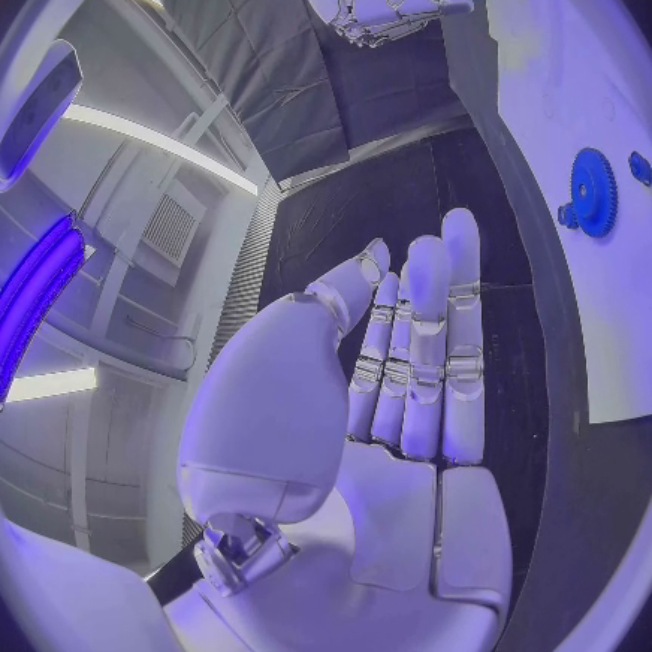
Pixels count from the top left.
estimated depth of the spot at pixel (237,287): 133 centimeters
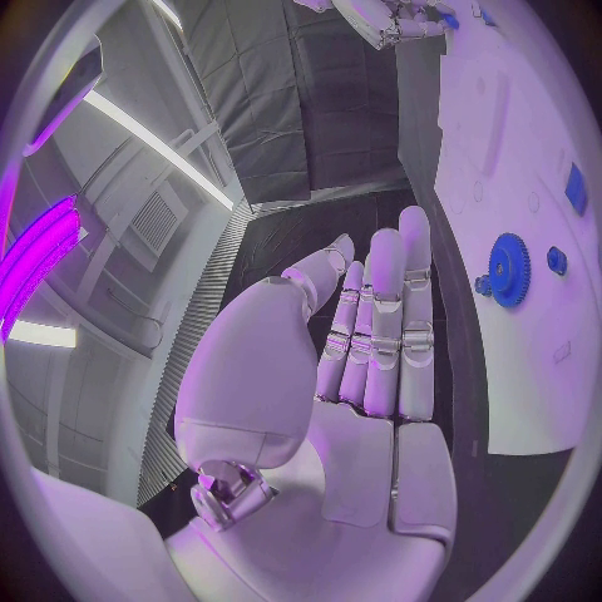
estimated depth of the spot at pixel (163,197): 134 centimeters
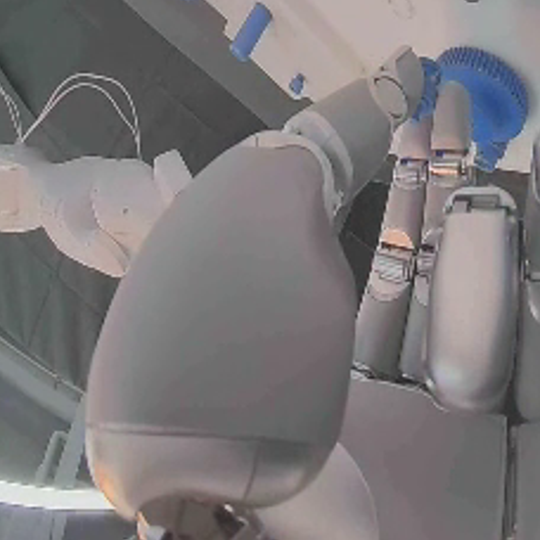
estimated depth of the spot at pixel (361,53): 19 centimeters
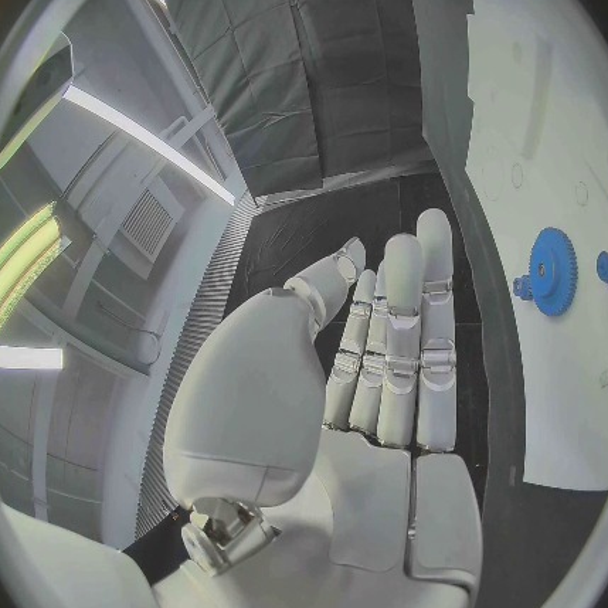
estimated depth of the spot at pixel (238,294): 111 centimeters
